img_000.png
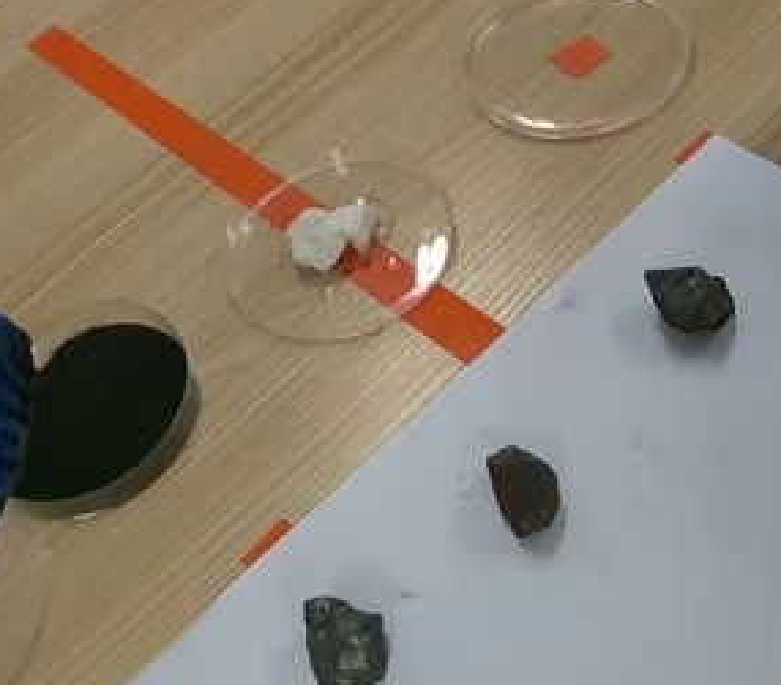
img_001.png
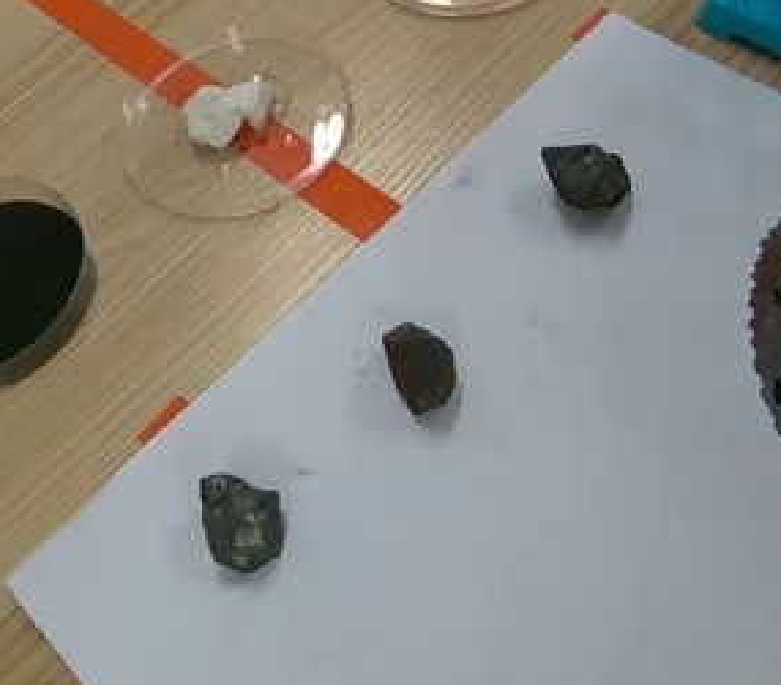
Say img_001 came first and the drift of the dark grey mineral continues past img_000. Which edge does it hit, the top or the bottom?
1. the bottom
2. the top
1
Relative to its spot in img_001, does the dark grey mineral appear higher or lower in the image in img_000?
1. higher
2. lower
2
